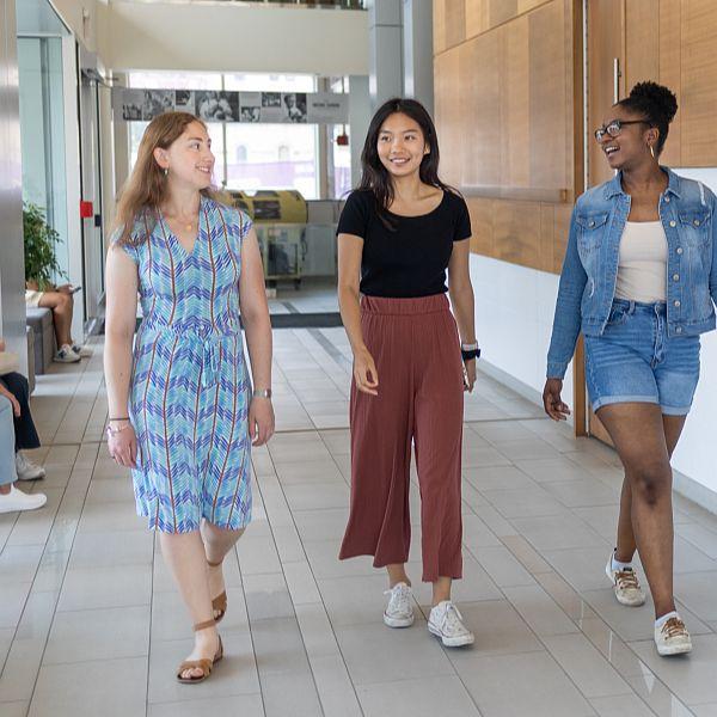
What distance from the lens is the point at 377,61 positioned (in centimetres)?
1064

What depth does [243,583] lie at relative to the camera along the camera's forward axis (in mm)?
4207

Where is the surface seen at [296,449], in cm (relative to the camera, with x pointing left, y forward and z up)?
(33, 645, -49)

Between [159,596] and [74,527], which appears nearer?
[159,596]

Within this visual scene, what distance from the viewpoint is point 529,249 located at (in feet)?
23.9

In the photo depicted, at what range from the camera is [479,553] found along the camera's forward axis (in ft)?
14.8

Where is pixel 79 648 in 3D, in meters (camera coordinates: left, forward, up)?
(0.83, 3.61, -0.87)

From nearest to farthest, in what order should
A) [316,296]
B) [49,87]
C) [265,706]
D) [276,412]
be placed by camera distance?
[265,706]
[276,412]
[49,87]
[316,296]

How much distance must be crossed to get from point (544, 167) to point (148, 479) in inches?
169

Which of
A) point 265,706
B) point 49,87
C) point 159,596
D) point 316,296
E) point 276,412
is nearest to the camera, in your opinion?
point 265,706

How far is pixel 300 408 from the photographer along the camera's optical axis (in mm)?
7641

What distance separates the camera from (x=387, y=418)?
11.9ft

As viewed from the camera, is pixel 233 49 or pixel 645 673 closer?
pixel 645 673

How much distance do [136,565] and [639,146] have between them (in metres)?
2.32

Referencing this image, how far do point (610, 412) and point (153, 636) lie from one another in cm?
154

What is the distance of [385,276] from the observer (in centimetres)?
357

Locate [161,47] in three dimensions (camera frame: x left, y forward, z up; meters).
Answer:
(2.46, 15.12, 3.90)

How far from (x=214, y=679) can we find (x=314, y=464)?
279cm

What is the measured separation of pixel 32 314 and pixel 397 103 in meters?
6.30

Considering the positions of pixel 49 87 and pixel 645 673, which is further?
pixel 49 87

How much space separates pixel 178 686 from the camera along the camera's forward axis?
330 centimetres

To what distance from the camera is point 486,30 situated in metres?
8.00

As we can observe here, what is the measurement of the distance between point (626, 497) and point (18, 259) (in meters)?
4.59
